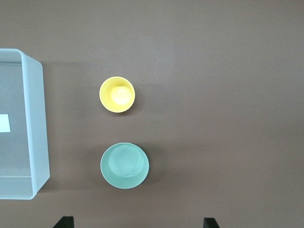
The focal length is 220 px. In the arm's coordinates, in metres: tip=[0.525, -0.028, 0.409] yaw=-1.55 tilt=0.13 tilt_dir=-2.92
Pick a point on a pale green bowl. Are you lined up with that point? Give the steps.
Pale green bowl: at (124, 165)
Going straight down, the gripper lands at: (145, 128)
Gap right in the picture ≈ -0.060 m
Gap up in the picture ≈ -0.100 m
Picture right, in the arm's axes = (cos(yaw), sin(yaw)) = (cos(-1.55), sin(-1.55)) = (0.021, -1.000)
Picture up, in the arm's axes = (-sin(yaw), cos(yaw)) = (1.000, 0.021)
Move = gap right × picture right + gap up × picture up = -0.060 × (0.021, -1.000) + (-0.100) × (1.000, 0.021) = (-0.101, 0.058) m
Goal = tip + move = (0.525, -0.028) + (-0.101, 0.058) = (0.424, 0.030) m
Distance to move = √((-0.101)² + 0.058²) = 0.116 m
Lined up (within 0.02 m)? 0.116 ≥ 0.02, so no
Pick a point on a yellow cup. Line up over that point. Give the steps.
Yellow cup: at (117, 94)
Going straight down, the gripper lands at: (145, 128)
Gap right in the picture ≈ -0.068 m
Gap up in the picture ≈ 0.087 m
Picture right, in the arm's axes = (cos(yaw), sin(yaw)) = (cos(-1.55), sin(-1.55)) = (0.021, -1.000)
Picture up, in the arm's axes = (-sin(yaw), cos(yaw)) = (1.000, 0.021)
Move = gap right × picture right + gap up × picture up = -0.068 × (0.021, -1.000) + 0.087 × (1.000, 0.021) = (0.086, 0.070) m
Goal = tip + move = (0.525, -0.028) + (0.086, 0.070) = (0.611, 0.042) m
Distance to move = √(0.086² + 0.070²) = 0.111 m
Lined up before moving (within 0.02 m)? 0.111 ≥ 0.02, so no
